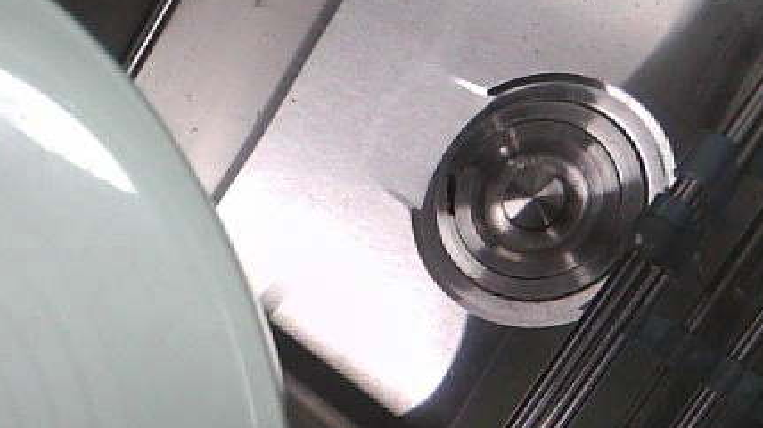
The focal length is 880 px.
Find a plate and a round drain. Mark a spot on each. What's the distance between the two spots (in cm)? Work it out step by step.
Plate: pixel (2, 378), depth ~ 14.6 cm
Round drain: pixel (541, 188), depth ~ 46.1 cm
Gap in the image plane ~ 19.2 cm
Depth gap = 46.1 - 14.6 = 31.5 cm
Total distance = sqrt(gap in the image plane**2 + depth gap**2) = sqrt(19.2**2 + 31.5**2) = 36.9 cm
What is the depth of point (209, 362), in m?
0.13
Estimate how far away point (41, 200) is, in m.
0.14
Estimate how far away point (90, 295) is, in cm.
14.0
